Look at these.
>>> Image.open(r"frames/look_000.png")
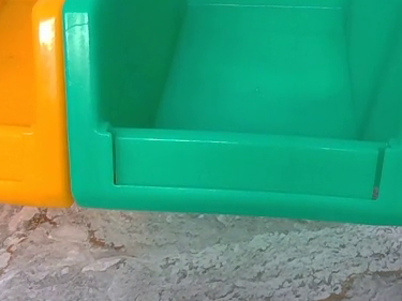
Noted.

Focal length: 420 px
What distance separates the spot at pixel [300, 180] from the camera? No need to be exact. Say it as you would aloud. fourteen centimetres
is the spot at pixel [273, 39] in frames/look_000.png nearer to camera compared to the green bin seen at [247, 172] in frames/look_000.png no
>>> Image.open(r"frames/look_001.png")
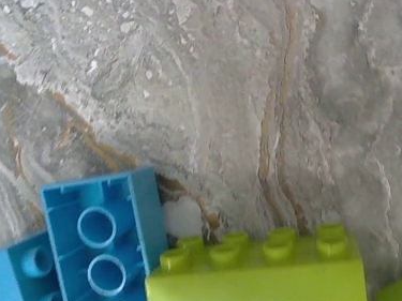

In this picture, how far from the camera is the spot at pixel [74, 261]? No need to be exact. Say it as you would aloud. fourteen centimetres
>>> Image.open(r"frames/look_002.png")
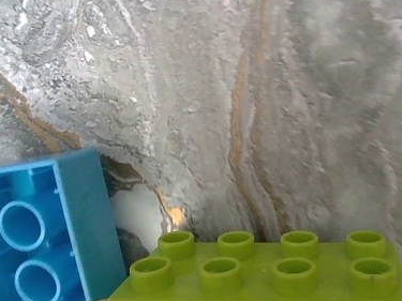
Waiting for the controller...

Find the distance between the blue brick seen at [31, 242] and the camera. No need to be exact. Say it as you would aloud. eleven centimetres
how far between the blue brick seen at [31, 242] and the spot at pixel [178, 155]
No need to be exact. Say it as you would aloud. four centimetres
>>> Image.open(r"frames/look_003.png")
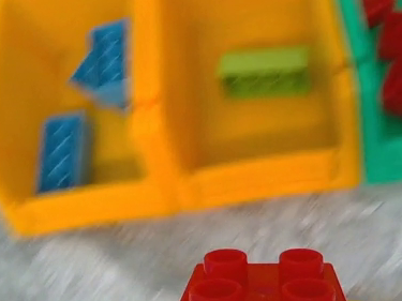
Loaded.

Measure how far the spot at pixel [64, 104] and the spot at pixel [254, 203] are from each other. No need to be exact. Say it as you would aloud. nineteen centimetres
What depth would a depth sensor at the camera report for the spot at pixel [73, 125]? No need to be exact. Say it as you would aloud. thirty-three centimetres
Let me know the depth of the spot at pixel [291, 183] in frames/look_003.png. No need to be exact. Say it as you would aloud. twenty-six centimetres
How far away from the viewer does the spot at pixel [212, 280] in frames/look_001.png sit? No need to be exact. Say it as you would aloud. twelve centimetres
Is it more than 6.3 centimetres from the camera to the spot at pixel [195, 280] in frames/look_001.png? yes
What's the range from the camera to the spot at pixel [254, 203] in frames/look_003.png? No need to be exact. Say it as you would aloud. thirty centimetres
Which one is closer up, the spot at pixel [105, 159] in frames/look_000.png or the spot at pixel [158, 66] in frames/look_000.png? the spot at pixel [105, 159] in frames/look_000.png
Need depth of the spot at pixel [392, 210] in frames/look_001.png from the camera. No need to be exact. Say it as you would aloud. thirteen centimetres
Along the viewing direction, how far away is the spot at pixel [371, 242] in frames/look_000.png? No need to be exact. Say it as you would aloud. sixteen centimetres
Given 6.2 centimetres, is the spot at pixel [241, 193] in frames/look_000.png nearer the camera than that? no
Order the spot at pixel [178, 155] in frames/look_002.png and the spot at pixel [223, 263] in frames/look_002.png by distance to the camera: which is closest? the spot at pixel [223, 263] in frames/look_002.png
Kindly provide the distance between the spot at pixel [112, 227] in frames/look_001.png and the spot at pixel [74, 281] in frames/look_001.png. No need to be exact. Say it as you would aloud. two centimetres
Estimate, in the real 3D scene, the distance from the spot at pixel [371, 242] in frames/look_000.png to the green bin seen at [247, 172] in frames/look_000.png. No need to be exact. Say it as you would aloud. six centimetres
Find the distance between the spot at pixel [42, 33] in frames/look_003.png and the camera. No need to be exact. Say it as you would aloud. thirty-six centimetres
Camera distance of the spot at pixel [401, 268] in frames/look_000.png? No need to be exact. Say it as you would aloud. fifteen centimetres
